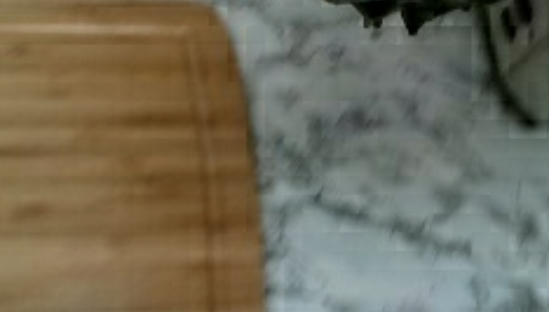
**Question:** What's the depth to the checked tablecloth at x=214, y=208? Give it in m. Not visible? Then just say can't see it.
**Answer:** can't see it

**Question:** Point to the marble counter. Not visible? Then just say can't see it.
**Answer:** x=390, y=228

